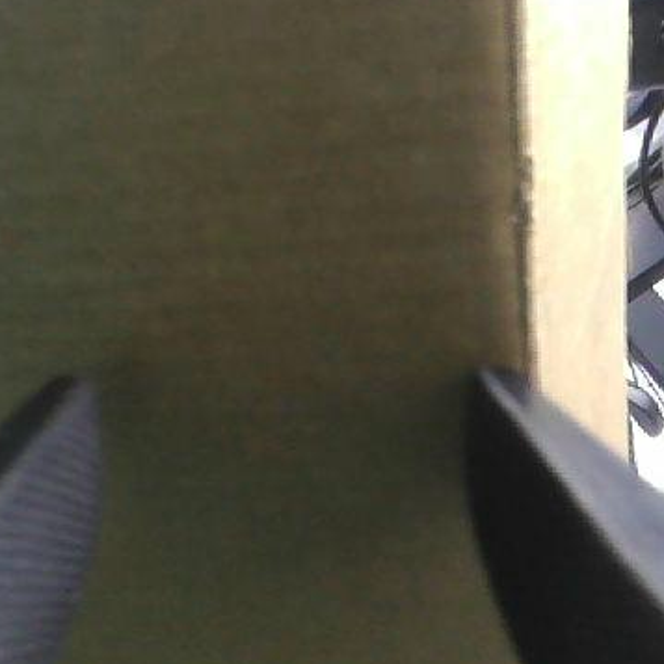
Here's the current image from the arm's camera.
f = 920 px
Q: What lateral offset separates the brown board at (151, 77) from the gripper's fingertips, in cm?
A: 1.6 centimetres left.
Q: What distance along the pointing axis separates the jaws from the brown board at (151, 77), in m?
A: 0.006 metres.
